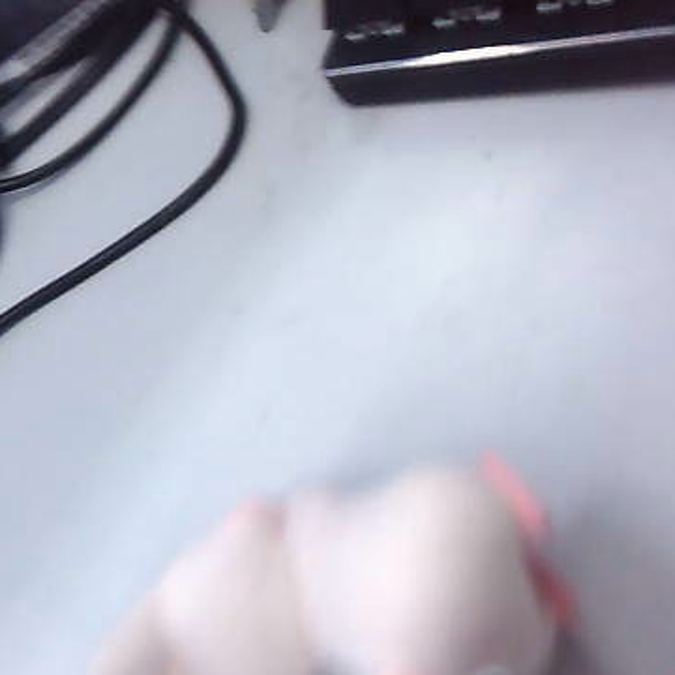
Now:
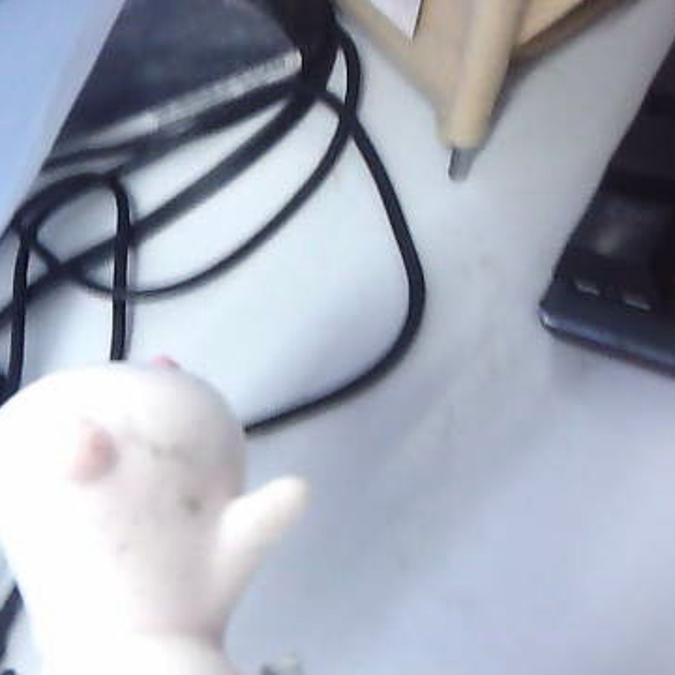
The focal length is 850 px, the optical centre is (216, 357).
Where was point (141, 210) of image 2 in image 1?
[11, 131]
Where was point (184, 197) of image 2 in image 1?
[46, 112]
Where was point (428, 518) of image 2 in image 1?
[256, 274]
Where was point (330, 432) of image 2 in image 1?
[173, 240]
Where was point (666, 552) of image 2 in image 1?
[454, 227]
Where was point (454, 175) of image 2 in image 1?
[264, 29]
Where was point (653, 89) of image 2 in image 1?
out of view
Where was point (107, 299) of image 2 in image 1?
out of view
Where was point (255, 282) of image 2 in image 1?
[108, 155]
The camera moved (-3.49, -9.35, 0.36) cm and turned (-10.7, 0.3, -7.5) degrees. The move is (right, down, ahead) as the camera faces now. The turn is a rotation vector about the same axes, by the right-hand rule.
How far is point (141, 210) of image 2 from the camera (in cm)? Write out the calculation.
In image 1: (11, 131)
Lens distortion: small
Without the rotation = (11, 131) rotated by (10.7, -0.3, 7.5) degrees = (35, -78)
Disparity in y = -78 - 210 = -288 px
Pixels from centre = -78 - 357 = -435 px
Depth = (focal length * move down - pixels from centre * move ahead) / disparity = (850 * (-9.35) - (-435) * 0.36) / (-288) = (-7947.5 - (-156.6)) / (-288) = -7790.9 / (-288) = 27.1 cm
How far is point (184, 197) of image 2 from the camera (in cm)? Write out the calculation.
In image 1: (46, 112)
Lens distortion: small
Without the rotation = (46, 112) rotated by (10.7, -0.3, 7.5) degrees = (75, -95)
Disparity in y = -95 - 197 = -292 px
Pixels from centre = -95 - 357 = -452 px
Depth = (focal length * move down - pixels from centre * move ahead) / disparity = (850 * (-9.35) - (-452) * 0.36) / (-292) = (-7947.5 - (-162.72)) / (-292) = -7784.78 / (-292) = 26.7 cm
